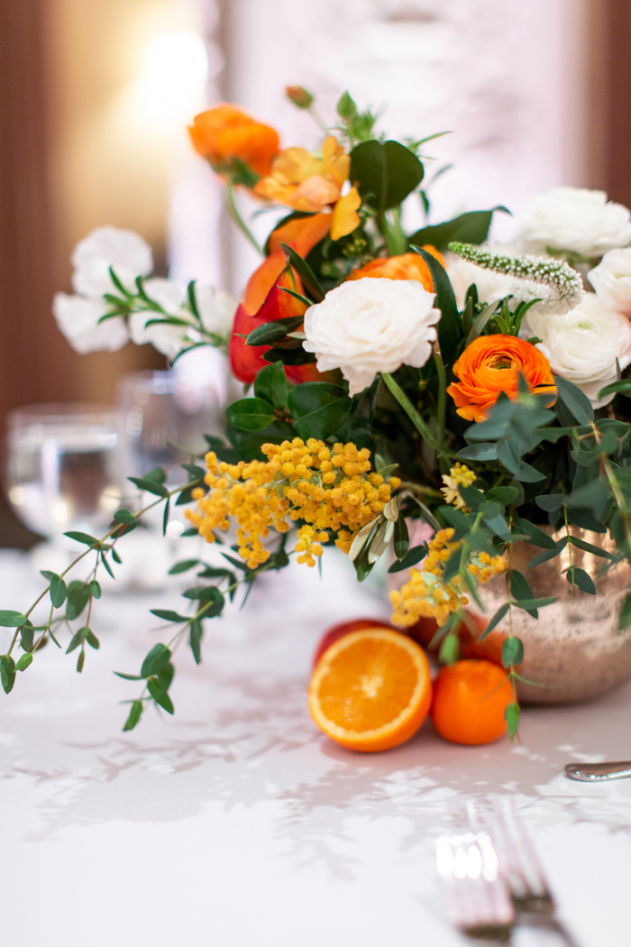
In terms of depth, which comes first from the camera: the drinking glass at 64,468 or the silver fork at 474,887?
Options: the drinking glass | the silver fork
the silver fork
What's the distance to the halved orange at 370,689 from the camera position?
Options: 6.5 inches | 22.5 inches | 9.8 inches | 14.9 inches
22.5 inches
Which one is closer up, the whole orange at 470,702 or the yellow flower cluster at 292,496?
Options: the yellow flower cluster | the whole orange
the yellow flower cluster
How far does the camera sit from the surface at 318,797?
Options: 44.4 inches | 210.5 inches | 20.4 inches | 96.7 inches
20.4 inches
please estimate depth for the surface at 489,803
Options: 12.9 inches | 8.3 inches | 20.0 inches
20.0 inches
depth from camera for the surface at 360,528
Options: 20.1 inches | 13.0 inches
20.1 inches
